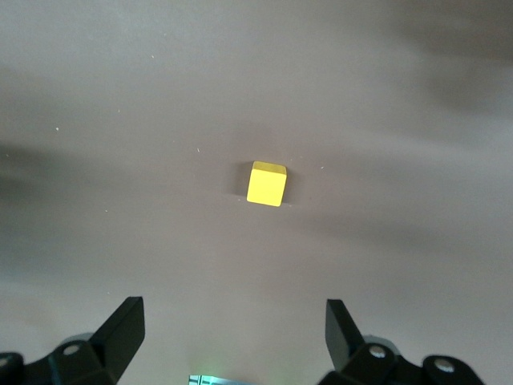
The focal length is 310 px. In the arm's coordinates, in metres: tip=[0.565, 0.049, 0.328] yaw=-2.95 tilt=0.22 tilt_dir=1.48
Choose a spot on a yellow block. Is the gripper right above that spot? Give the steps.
Yellow block: at (268, 178)
Where the gripper would land: (260, 171)
Gap right in the picture: about 0.011 m
Gap up in the picture: about -0.010 m
Picture right, in the arm's axes = (cos(yaw), sin(yaw)) = (cos(-2.95), sin(-2.95)) = (-0.982, -0.190)
Picture up, in the arm's axes = (-sin(yaw), cos(yaw)) = (0.190, -0.982)
Move = gap right * picture right + gap up * picture up = 0.011 * (-0.982, -0.190) + (-0.010) * (0.190, -0.982) = (-0.013, 0.008) m
New position = tip + move = (0.565, 0.049) + (-0.013, 0.008) = (0.552, 0.057) m
Distance to move = sqrt((-0.013)^2 + 0.008^2) = 0.015 m
Lined up (within 0.02 m)? 0.015 < 0.02, so yes
